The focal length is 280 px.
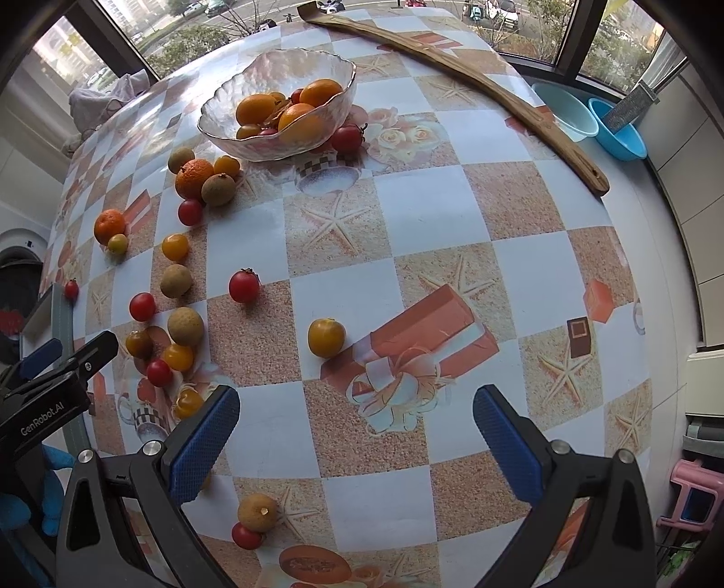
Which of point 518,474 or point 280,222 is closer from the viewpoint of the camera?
point 518,474

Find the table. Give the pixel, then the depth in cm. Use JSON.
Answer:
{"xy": [429, 217], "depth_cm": 16.8}

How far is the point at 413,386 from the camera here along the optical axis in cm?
15.2

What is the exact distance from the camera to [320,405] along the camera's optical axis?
0.512 ft

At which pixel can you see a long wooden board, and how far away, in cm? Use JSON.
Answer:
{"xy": [475, 86], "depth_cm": 18.4}

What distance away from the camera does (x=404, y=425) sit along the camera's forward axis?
14.8 centimetres

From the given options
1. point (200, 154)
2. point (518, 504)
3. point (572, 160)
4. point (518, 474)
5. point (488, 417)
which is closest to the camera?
point (518, 474)

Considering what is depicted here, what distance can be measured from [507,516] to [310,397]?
157 mm

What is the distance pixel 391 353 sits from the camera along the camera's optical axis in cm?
15.7

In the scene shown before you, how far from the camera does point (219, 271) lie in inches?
7.15

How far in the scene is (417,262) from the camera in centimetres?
16.4

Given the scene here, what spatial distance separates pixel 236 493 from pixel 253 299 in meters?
0.139

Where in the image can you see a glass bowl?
[276, 120]

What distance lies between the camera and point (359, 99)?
19.7 centimetres

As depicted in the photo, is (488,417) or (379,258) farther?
(379,258)

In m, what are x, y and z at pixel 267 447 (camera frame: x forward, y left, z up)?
(0.155, 0.055, -0.088)

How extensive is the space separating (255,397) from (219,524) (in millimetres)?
118

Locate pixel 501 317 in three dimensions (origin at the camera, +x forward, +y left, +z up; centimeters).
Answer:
(15.1, -8.8, -0.5)

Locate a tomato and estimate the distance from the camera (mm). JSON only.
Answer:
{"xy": [346, 138], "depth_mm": 171}

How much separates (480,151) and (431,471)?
225mm

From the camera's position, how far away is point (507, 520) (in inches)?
4.88
